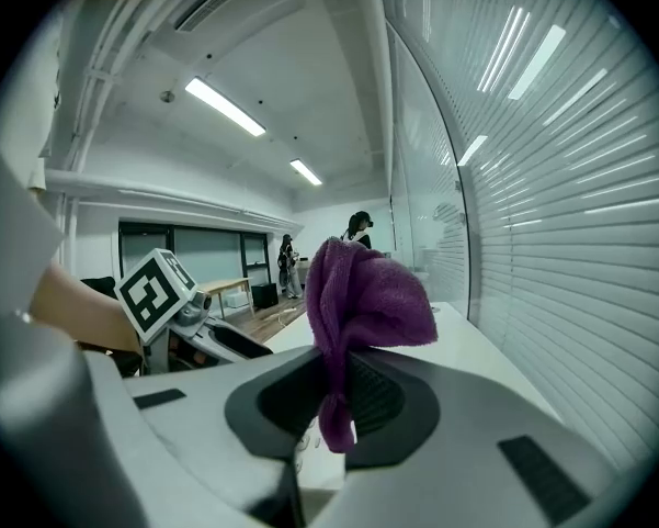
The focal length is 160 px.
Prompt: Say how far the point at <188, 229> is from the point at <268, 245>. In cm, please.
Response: Looks like 220.0 centimetres.

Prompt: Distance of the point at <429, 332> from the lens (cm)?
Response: Depth: 9.2 centimetres.

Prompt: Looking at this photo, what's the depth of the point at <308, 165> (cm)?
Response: About 383.7 centimetres from the camera.

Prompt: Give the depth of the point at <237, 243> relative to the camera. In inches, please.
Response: It's roughly 141.7 inches from the lens.

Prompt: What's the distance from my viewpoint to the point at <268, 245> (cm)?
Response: Roughly 450.7 centimetres from the viewpoint.

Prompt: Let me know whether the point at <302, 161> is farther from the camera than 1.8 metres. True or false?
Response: true

